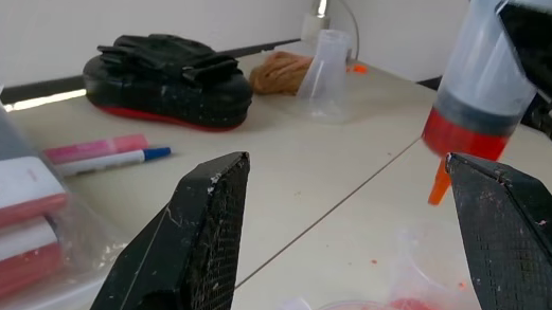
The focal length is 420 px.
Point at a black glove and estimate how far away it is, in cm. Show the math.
Pixel: (170, 74)
Endpoints: (85, 65), (252, 92)
Apparent size = √((252 − 85)² + (92 − 65)²) = 169 px
Physical size ≈ 22.2 cm
Depth = focal length × physical size ÷ apparent size = 420 × 22.2 ÷ 169 = 55.2 cm
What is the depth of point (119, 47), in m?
0.549
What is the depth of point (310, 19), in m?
0.846
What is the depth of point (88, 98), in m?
0.543
